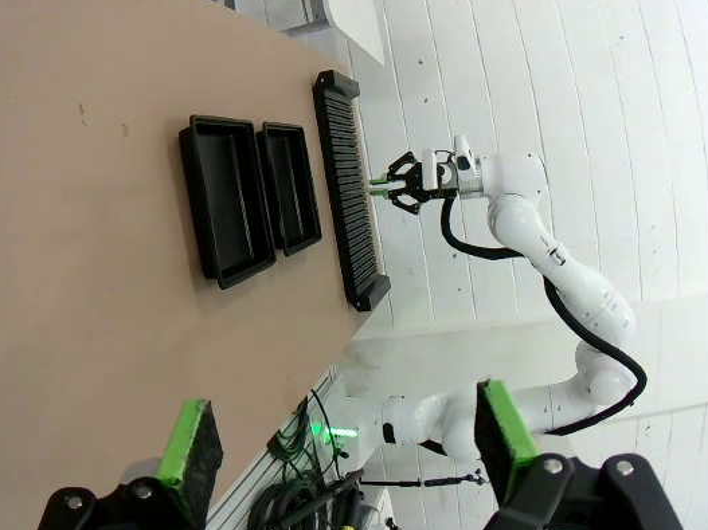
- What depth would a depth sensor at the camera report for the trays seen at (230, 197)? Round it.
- approximately 59 centimetres
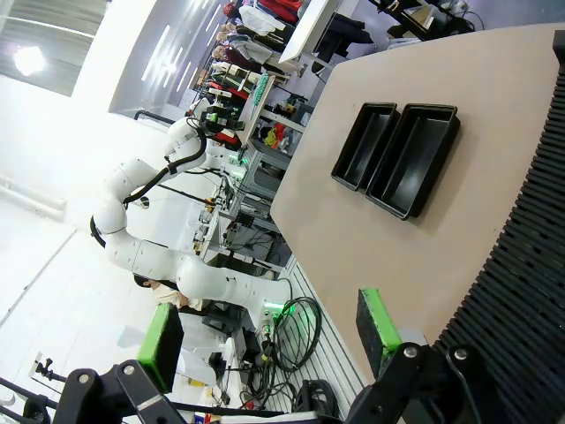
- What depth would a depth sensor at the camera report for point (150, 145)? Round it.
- approximately 388 centimetres
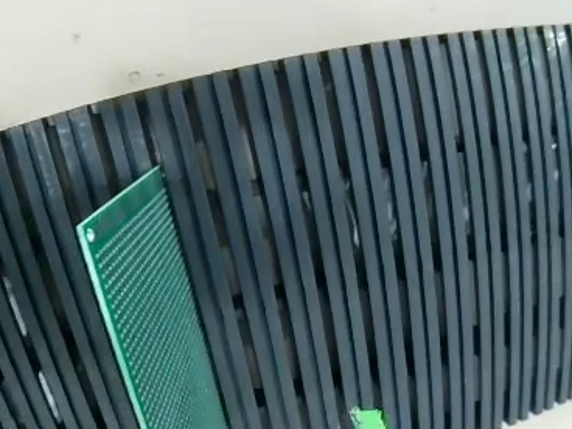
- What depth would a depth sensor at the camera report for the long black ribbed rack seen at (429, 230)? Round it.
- approximately 21 centimetres
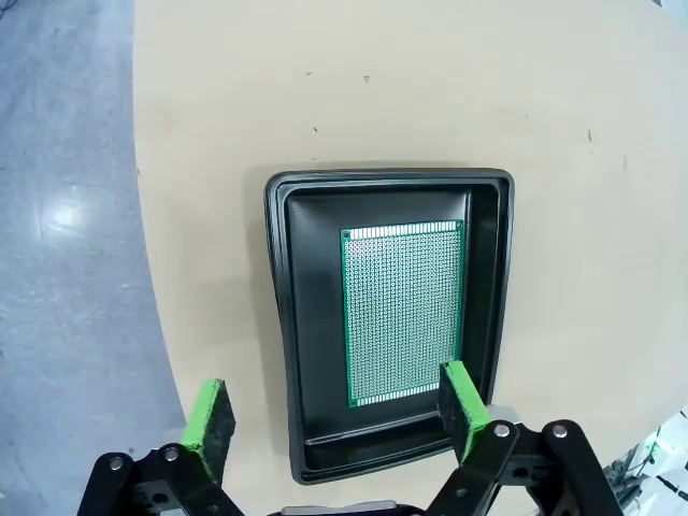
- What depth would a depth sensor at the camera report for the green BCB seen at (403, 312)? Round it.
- approximately 24 centimetres
